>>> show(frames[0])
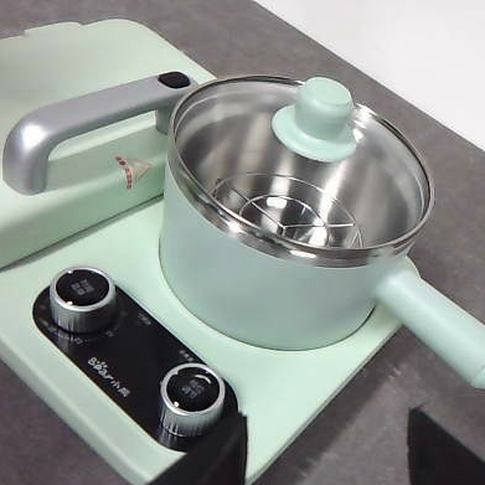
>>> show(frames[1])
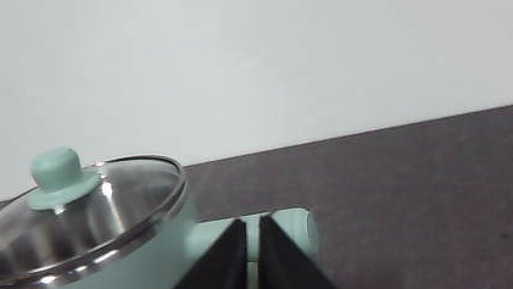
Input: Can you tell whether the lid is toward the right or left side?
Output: Left
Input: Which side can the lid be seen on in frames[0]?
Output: Right
